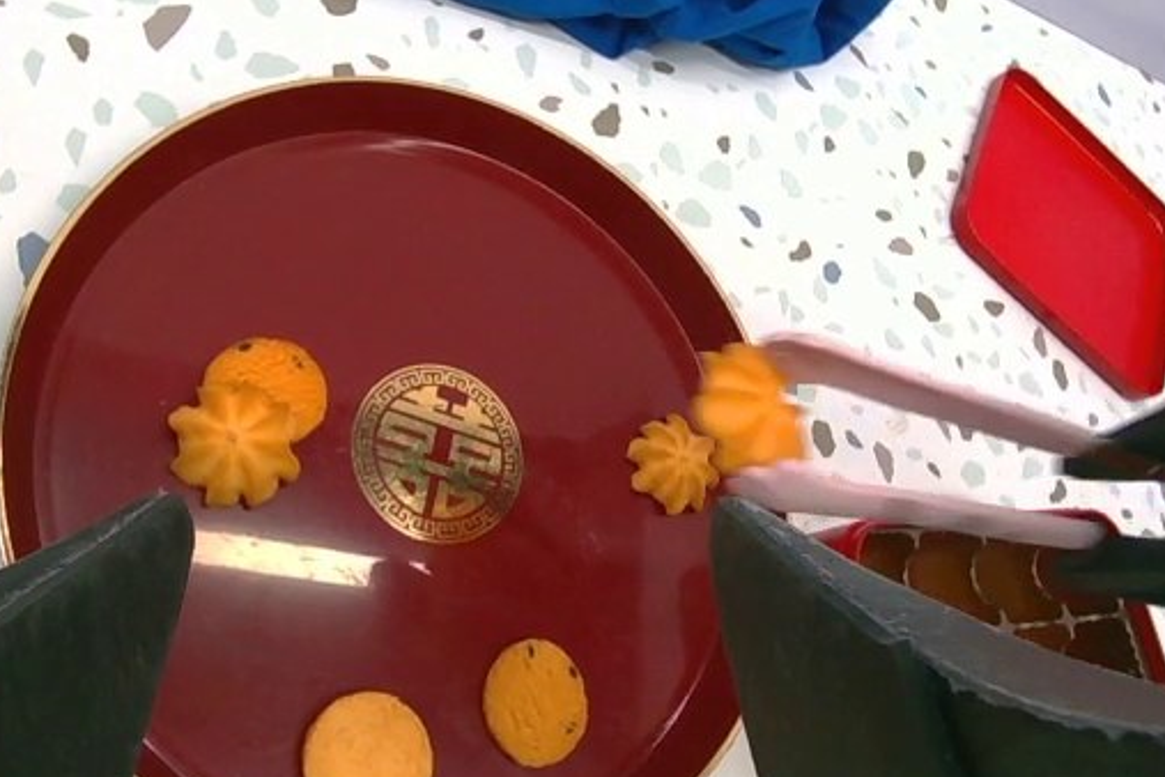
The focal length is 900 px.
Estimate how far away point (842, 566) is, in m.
0.11
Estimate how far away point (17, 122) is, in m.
0.32
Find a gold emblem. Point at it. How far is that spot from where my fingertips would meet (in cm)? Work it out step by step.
Where the fingertips would meet: pixel (447, 521), depth: about 14.8 cm
Gold emblem: pixel (433, 440), depth: about 34.4 cm
Forward = object depth - fingertip depth = 34.4 - 14.8 = 19.6 cm
Right of the fingertips: about -1.7 cm
Down from the fingertips: about 0.1 cm
Straight-line distance = sqrt(forward^2 + right^2 + down^2) = sqrt(19.6^2 + (-1.7)^2 + 0.1^2) = 19.7 cm
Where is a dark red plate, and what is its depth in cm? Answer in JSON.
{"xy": [387, 226], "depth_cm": 36.7}
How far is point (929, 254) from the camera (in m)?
0.53
